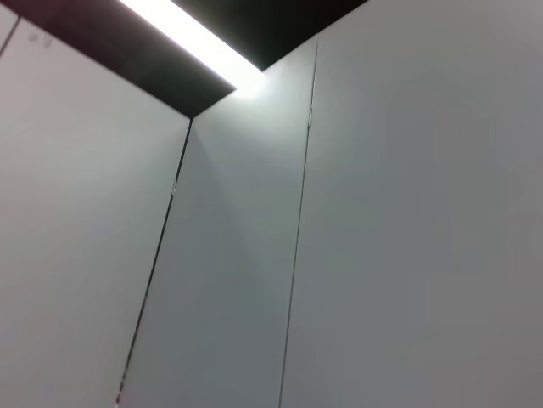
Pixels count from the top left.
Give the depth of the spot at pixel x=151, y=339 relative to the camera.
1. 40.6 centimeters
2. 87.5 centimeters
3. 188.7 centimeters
2.

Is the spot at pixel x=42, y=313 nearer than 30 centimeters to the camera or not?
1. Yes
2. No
2.

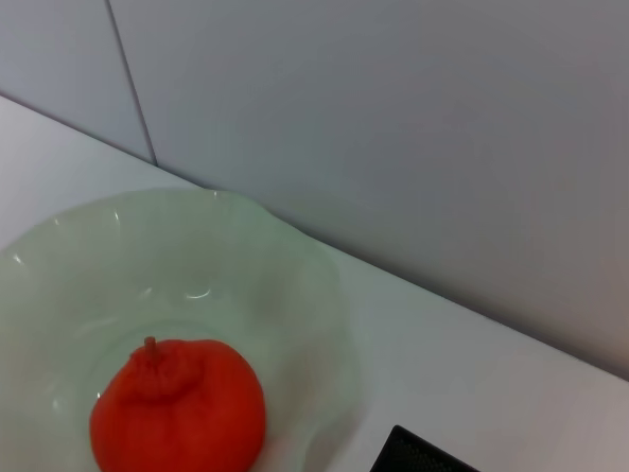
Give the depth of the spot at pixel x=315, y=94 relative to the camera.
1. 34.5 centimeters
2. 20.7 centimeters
1.

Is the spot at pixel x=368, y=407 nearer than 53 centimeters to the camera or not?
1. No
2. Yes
2.

